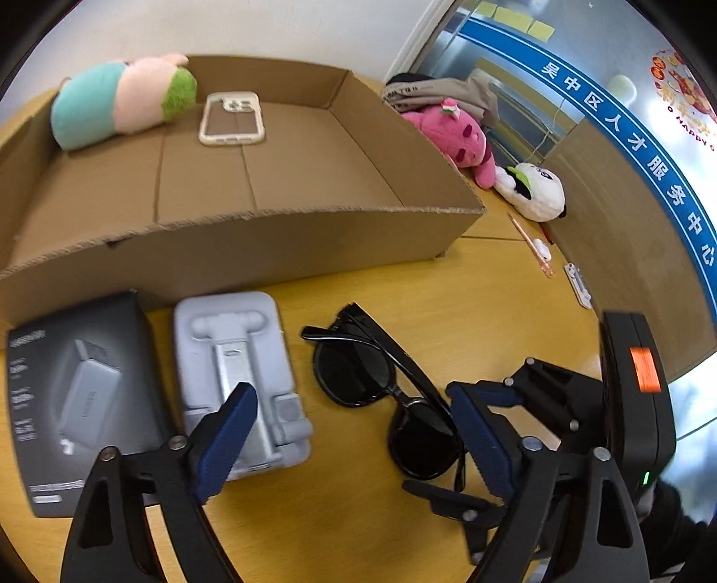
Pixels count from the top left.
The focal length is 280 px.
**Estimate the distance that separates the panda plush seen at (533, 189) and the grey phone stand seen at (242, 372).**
approx 60.9 centimetres

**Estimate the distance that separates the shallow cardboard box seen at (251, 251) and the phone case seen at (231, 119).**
approx 26.8 centimetres

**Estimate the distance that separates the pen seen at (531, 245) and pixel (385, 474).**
approx 48.0 centimetres

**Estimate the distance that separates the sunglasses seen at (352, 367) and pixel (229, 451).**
approx 10.3 centimetres

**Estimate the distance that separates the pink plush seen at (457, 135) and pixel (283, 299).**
approx 42.0 centimetres

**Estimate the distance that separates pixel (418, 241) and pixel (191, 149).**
approx 24.7 centimetres

